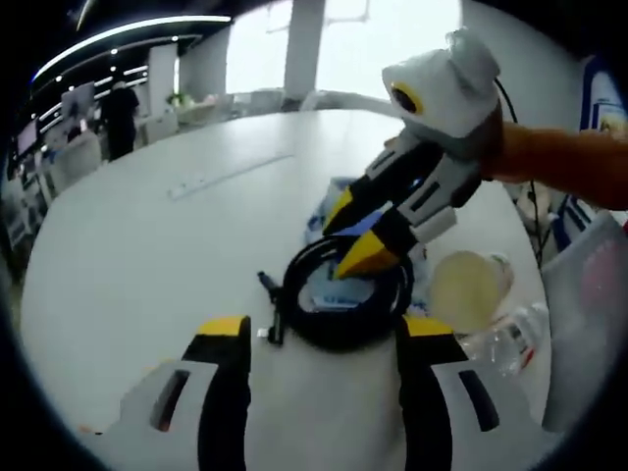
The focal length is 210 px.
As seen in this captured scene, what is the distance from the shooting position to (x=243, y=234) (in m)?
0.22

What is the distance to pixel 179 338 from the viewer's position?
118mm

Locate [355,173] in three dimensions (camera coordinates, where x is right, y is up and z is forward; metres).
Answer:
(0.065, 0.112, 0.393)

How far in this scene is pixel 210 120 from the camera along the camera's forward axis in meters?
2.00

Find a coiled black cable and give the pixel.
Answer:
[339,339]

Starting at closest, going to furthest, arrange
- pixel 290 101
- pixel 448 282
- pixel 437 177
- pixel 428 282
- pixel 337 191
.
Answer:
pixel 437 177, pixel 448 282, pixel 428 282, pixel 337 191, pixel 290 101

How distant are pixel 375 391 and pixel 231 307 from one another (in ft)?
0.42

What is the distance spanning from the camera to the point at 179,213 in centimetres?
24.1

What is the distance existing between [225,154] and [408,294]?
0.47 metres

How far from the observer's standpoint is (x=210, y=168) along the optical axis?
14.41 inches

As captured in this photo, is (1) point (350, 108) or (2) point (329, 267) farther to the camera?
(1) point (350, 108)

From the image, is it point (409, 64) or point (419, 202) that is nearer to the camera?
point (409, 64)

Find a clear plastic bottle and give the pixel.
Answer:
[510, 334]

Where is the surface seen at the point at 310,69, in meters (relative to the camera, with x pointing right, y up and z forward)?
(-0.164, 2.270, 2.280)

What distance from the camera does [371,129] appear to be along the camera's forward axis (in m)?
0.86

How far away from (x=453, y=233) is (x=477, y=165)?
193 millimetres

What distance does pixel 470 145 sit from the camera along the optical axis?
0.314 ft

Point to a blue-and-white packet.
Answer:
(329, 208)

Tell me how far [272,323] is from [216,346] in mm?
80

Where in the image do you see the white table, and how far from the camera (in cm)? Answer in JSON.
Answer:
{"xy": [147, 226], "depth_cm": 21.3}

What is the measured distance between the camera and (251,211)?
0.26 m
